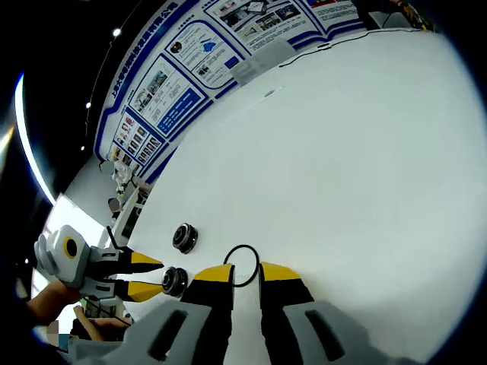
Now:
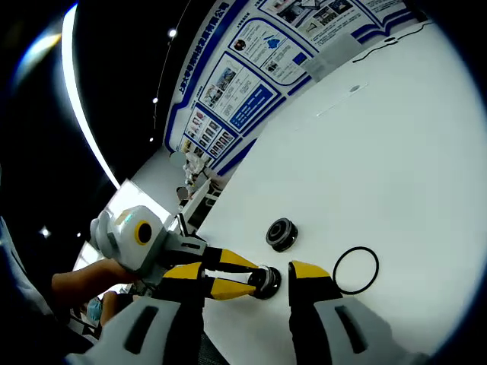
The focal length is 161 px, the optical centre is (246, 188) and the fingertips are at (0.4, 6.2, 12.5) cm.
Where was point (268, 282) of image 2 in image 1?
[176, 280]
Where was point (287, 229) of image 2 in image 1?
[186, 232]
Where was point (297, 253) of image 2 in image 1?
[199, 253]
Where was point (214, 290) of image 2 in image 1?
[130, 292]
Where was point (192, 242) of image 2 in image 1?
[110, 252]
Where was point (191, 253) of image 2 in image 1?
[113, 260]
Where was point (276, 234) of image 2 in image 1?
[178, 238]
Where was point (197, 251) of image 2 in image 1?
[114, 258]
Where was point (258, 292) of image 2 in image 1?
[169, 290]
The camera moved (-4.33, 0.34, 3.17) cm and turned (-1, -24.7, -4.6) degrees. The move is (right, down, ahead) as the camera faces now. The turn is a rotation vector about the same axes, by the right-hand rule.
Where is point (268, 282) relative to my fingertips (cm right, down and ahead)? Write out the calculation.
In image 1: (176, 280)
Lens distortion: too large to triangulate
Depth ~ 15.3 cm
Right of the camera ~ 2.4 cm
Down from the camera ~ 10.2 cm
From the fingertips = (right, down, depth) - fingertips = (2.4, 10.2, 15.3) - (0.4, 6.2, 12.5) = (2.0, 4.0, 2.8) cm
Between the fingers? no
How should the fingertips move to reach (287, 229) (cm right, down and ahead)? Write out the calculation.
In image 1: (186, 232)
Lens distortion: too large to triangulate
Depth ~ 19.1 cm
Right of the camera ~ 5.0 cm
Down from the camera ~ 5.1 cm
From the fingertips = (right, down, depth) - fingertips = (5.0, 5.1, 19.1) - (0.4, 6.2, 12.5) = (4.6, -1.1, 6.6) cm
Between the fingers? no
